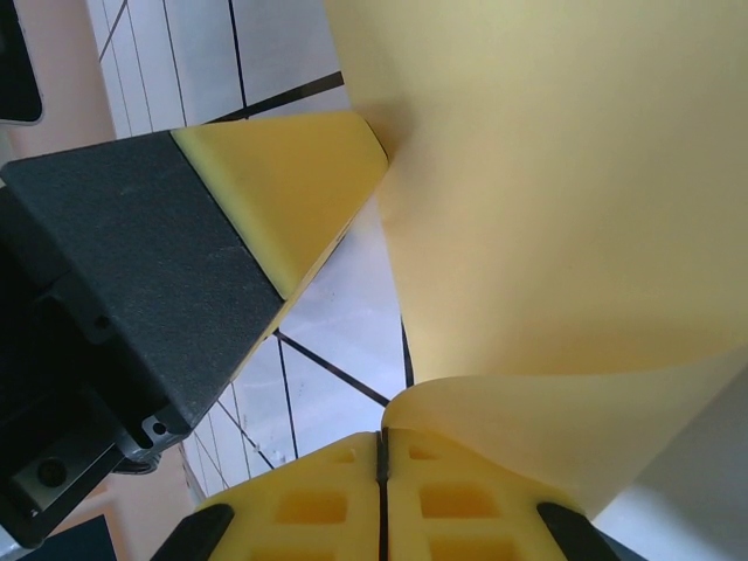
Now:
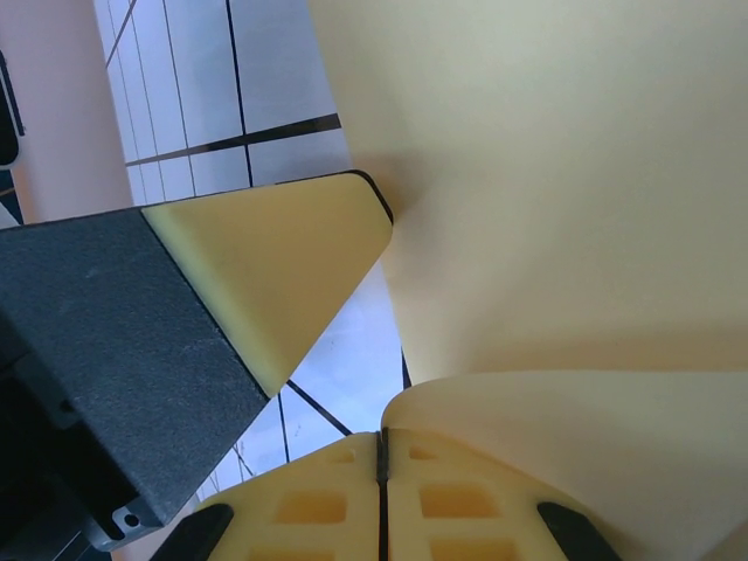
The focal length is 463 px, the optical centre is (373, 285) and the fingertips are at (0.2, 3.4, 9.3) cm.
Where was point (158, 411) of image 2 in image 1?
[185, 316]
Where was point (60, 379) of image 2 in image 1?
[97, 290]
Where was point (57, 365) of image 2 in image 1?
[95, 276]
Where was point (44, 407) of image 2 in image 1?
[81, 325]
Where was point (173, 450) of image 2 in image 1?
[199, 352]
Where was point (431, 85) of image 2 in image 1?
[423, 35]
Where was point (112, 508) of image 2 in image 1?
[142, 418]
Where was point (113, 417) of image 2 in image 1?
[145, 324]
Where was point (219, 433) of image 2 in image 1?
[239, 334]
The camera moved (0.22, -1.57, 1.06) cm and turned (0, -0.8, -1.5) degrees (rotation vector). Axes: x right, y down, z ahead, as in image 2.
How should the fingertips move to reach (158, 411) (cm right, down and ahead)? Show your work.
Match in image 1: (185, 316)
Lens distortion: small
With the camera's turn undone = (185, 316) rotated by (0, 0.8, 1.5) degrees = (192, 311)
Disparity in y = 311 - 411 = -100 px
Pixels from centre = 311 - 285 = 26 px
Depth = (focal length * move down - pixels from centre * move ahead) / disparity = (463 * (-1.57) - 26 * 1.06) / (-100) = (-726.91 - 27.56) / (-100) = -754.47 / (-100) = 7.5 cm
Right of the camera = (x - centre x) * depth / focal length = (158 - 373) * 7.5 / 463 = -3.5 cm
Down from the camera = (y - centre y) * depth / focal length = (411 - 285) * 7.5 / 463 = 2.0 cm
From the fingertips = (right, down, depth) - fingertips = (-3.5, 2.0, 7.5) - (0.2, 3.4, 9.3) = (-3.7, -1.4, -1.8) cm
Would the fingertips close on that exact spot? no
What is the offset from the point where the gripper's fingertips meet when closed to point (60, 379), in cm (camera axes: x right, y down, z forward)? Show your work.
Match in image 1: (97, 290)
Lens distortion: small
With the camera's turn undone = (97, 290) rotated by (0, 0.8, 1.5) degrees = (106, 283)
Disparity in y = 283 - 379 = -96 px
Pixels from centre = 283 - 285 = -2 px
Depth = (focal length * move down - pixels from centre * move ahead) / disparity = (463 * (-1.57) - (-2) * 1.06) / (-96) = (-726.91 - (-2.12)) / (-96) = -724.79 / (-96) = 7.5 cm
Right of the camera = (x - centre x) * depth / focal length = (60 - 373) * 7.5 / 463 = -5.1 cm
Down from the camera = (y - centre y) * depth / focal length = (379 - 285) * 7.5 / 463 = 1.5 cm
From the fingertips = (right, down, depth) - fingertips = (-5.1, 1.5, 7.5) - (0.2, 3.4, 9.3) = (-5.3, -1.9, -1.8) cm
Would the fingertips close on that exact spot? no
